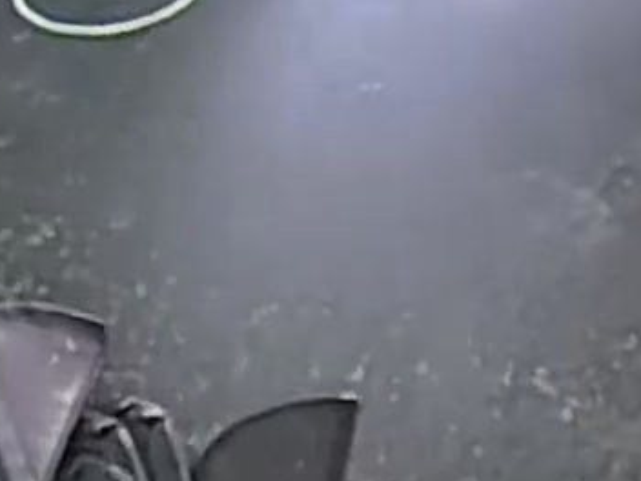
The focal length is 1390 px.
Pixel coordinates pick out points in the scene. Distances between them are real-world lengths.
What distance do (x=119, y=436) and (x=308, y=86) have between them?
0.455 ft

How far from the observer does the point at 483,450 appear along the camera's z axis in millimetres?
262

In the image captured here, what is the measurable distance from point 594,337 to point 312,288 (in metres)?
0.057

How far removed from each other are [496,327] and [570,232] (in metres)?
0.041

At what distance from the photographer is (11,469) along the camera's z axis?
0.697 ft

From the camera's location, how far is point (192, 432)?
0.250m

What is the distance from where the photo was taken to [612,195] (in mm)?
331

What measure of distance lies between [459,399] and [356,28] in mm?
129

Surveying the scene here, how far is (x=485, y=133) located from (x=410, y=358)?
0.079 m

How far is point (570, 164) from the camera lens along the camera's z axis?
33.6cm

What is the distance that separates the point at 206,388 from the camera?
26.2cm

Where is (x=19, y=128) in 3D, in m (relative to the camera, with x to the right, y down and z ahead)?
(-0.069, -0.026, 0.316)

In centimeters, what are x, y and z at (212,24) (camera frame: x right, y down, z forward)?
(-2.8, -5.6, 36.0)

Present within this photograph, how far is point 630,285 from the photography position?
0.306 meters

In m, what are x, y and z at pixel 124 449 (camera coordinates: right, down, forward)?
(-0.032, 0.034, 0.229)

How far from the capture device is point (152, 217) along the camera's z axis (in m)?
0.297

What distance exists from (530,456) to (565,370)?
0.026 m

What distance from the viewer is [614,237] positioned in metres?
0.321
